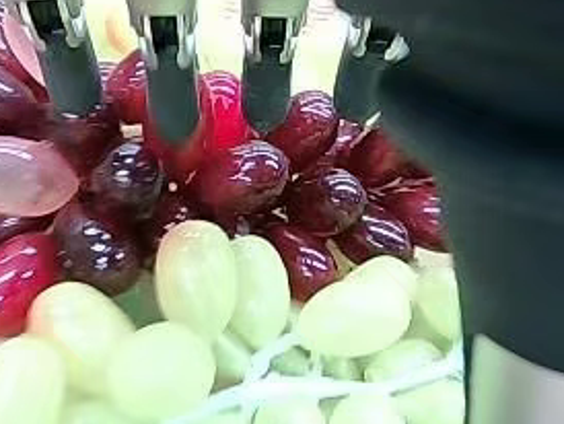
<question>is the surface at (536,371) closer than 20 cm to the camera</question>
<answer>yes</answer>
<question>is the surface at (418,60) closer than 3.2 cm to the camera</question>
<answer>no</answer>
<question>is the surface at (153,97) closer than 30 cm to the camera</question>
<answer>yes</answer>
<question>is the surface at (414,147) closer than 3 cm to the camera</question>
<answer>no</answer>
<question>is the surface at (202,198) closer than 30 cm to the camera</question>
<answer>yes</answer>
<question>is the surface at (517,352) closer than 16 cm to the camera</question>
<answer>yes</answer>
